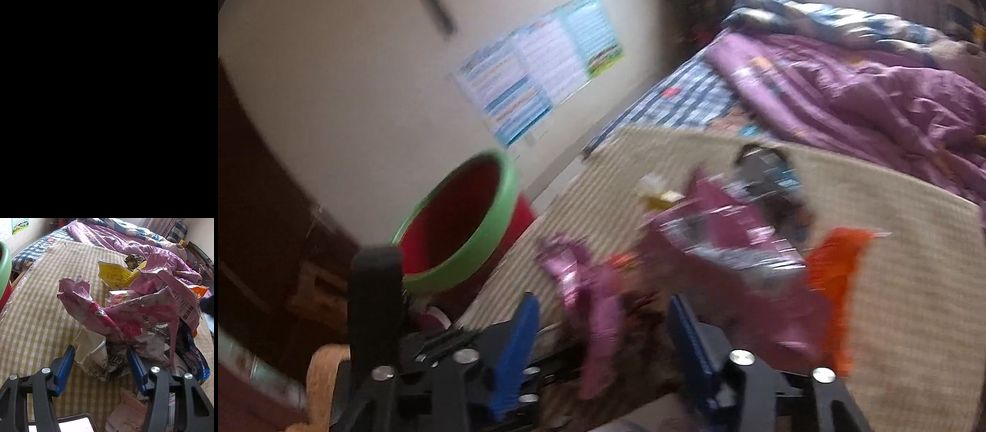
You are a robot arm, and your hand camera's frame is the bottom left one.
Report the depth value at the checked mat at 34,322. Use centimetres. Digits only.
14.0
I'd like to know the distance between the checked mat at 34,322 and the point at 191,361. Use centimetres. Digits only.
22.4
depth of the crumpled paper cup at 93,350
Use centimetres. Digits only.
11.5
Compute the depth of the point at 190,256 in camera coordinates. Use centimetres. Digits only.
137.2
